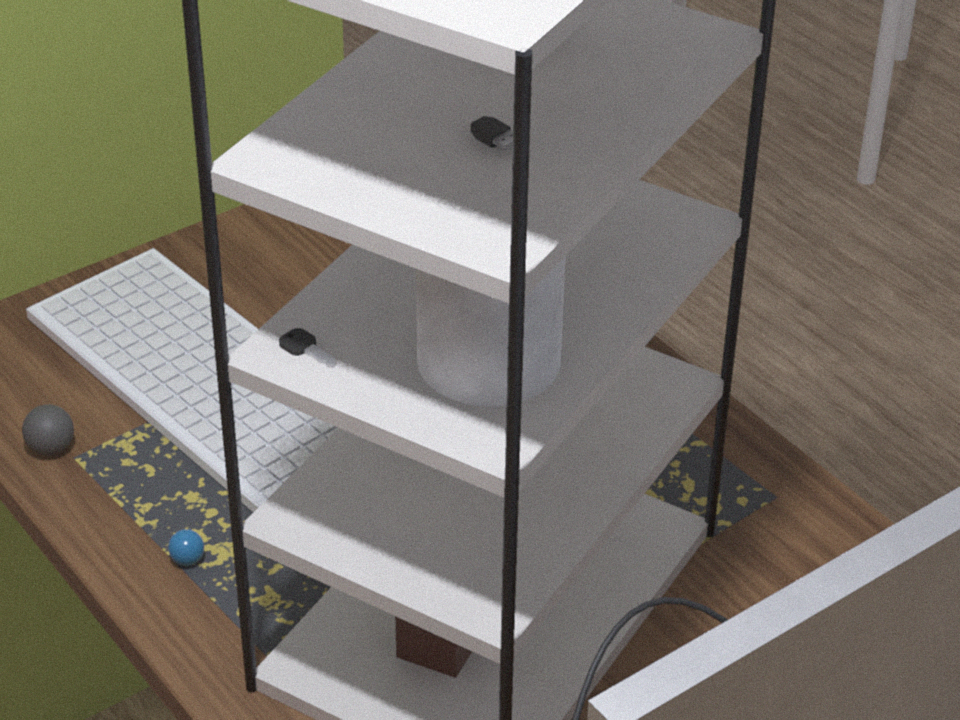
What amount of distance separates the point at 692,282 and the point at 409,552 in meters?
0.249

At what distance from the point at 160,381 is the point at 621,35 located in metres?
0.563

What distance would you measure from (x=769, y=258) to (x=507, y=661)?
1.827 meters

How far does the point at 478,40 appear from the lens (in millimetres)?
984

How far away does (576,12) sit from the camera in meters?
1.010

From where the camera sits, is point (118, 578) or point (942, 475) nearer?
point (118, 578)

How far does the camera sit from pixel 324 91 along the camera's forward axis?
3.953 feet

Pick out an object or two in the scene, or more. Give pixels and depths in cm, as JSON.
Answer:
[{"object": "ball", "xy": [186, 547], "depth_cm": 149.1}]

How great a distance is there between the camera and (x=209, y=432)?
5.237ft

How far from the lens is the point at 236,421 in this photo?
161.1 cm

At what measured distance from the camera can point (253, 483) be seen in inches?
61.11

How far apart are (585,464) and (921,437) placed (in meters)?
1.415

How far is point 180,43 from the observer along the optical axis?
188.5 cm

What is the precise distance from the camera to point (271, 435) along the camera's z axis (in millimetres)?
1594

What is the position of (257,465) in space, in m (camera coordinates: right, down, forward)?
(-0.170, 0.081, 1.568)

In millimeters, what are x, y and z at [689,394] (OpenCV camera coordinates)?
(146, 24, 1427)

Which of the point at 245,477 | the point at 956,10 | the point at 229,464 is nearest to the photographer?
the point at 229,464

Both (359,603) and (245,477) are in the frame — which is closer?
(359,603)
